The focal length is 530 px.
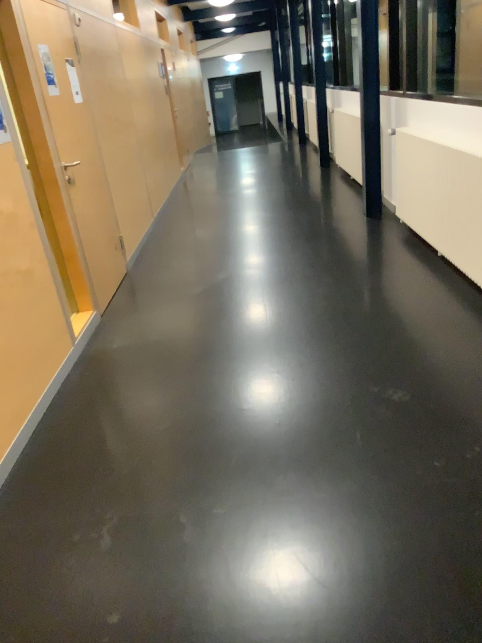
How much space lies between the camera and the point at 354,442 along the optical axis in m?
2.17

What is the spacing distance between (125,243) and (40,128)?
1760 millimetres

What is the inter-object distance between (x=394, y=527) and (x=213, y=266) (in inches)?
118

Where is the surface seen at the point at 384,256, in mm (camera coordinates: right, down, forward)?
(1125, -454, 4148)

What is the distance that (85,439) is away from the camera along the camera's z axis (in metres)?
2.44

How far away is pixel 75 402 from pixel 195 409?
26.3 inches

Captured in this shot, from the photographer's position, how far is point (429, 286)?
3496mm

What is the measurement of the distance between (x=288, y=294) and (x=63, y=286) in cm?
149

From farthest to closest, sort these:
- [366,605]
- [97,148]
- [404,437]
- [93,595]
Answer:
[97,148] > [404,437] > [93,595] > [366,605]

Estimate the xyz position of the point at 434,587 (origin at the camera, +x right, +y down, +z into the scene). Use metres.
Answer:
(0.56, 0.78, 1.53)

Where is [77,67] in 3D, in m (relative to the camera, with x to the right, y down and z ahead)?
(-1.20, -1.83, 3.94)

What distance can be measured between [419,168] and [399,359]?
1877 mm

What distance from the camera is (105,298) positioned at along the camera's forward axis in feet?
12.9

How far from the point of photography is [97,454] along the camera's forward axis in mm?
2318

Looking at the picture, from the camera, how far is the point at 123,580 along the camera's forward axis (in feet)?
5.56

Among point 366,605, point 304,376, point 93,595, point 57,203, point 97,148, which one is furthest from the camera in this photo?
point 97,148

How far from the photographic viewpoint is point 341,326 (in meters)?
3.13

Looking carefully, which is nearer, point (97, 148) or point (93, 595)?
point (93, 595)

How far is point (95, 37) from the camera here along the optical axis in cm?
449

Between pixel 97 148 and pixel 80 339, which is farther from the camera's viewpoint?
pixel 97 148

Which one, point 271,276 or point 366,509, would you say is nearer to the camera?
point 366,509

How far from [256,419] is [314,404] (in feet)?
0.91

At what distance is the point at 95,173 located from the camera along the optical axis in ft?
13.5
